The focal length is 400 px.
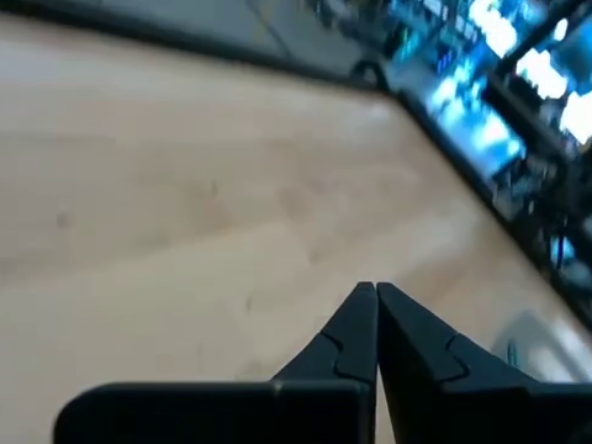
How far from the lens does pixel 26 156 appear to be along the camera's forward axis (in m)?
0.252

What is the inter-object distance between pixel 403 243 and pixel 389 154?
0.687ft

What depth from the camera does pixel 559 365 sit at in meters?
0.524

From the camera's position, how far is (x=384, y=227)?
1.541ft

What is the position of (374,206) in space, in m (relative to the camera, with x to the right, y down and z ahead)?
(0.098, -0.019, 0.487)

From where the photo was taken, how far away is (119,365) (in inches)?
8.08

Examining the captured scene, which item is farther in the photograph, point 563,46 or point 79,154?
point 563,46

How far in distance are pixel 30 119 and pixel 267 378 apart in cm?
22.2

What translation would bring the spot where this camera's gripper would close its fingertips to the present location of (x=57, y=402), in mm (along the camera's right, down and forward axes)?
(-124, 58, 74)

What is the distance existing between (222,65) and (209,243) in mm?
273

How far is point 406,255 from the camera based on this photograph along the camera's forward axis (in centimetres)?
45.7

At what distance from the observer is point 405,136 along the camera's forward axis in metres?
0.743

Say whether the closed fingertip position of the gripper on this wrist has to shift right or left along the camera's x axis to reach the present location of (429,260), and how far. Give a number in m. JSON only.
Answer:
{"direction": "right", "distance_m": 0.147}

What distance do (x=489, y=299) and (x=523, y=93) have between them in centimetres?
73.6

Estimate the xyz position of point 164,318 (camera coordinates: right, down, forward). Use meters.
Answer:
(-0.074, 0.055, 0.236)

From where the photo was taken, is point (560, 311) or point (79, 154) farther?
point (560, 311)

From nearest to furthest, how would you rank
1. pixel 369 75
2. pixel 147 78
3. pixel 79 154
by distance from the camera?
pixel 79 154 → pixel 147 78 → pixel 369 75

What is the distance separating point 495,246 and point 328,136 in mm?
379

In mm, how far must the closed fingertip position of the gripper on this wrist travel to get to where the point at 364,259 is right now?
295

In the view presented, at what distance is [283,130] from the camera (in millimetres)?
466

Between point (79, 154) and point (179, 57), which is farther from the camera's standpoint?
point (179, 57)

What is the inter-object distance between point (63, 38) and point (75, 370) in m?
0.274

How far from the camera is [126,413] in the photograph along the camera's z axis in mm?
37

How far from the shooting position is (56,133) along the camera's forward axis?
0.275m

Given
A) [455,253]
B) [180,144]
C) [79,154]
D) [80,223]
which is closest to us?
[80,223]

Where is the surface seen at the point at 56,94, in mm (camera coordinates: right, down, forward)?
(-167, -90, 297)

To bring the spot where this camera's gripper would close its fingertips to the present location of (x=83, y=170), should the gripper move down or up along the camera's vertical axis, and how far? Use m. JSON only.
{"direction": "up", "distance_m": 0.053}
